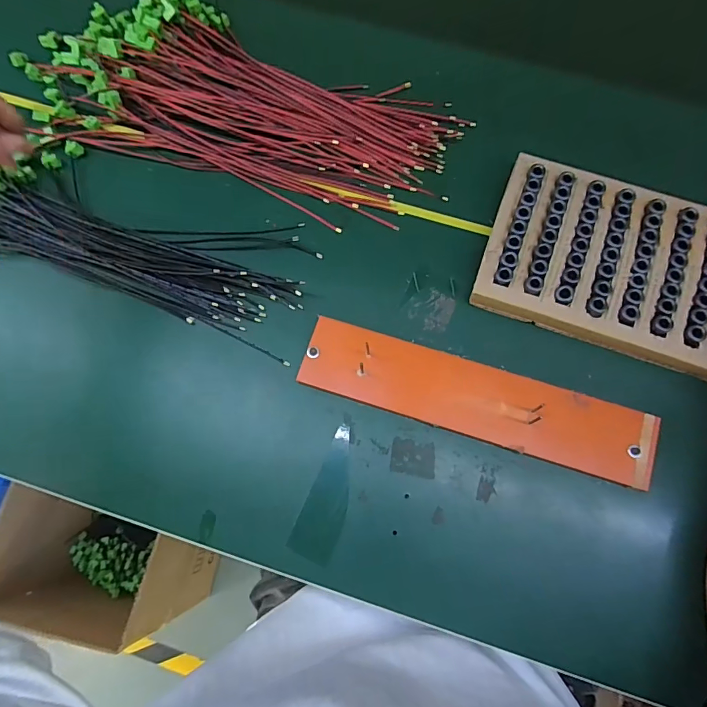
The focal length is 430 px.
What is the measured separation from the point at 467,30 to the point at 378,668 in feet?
3.136

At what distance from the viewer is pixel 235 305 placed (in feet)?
1.522

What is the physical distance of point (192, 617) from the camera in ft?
3.567

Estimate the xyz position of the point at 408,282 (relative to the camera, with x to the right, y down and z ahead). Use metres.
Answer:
(0.060, -0.074, 0.466)

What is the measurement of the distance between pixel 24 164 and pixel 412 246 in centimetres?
44.3

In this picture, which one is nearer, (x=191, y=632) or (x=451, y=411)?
(x=451, y=411)

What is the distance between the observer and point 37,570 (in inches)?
36.11

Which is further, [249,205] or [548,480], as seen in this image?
[249,205]

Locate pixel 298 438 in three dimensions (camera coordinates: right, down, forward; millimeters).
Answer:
(-53, 85, 423)

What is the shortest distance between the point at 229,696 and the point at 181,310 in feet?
1.139

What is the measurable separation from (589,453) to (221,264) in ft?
1.369

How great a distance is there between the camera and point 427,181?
1.644 ft

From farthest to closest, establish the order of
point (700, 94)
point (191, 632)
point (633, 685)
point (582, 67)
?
point (191, 632), point (582, 67), point (700, 94), point (633, 685)

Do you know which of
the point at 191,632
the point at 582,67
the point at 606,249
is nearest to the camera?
the point at 606,249

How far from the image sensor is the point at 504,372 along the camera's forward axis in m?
0.420

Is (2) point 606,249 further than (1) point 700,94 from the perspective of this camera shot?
No

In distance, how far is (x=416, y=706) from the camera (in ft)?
0.816

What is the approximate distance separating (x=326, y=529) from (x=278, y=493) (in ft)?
0.186

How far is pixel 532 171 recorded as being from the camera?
0.463 m

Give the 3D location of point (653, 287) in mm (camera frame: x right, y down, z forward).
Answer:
(294, -63, 414)

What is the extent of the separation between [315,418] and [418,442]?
0.341 feet

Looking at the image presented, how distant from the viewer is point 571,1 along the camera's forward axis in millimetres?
736

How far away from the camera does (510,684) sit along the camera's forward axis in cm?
33.1
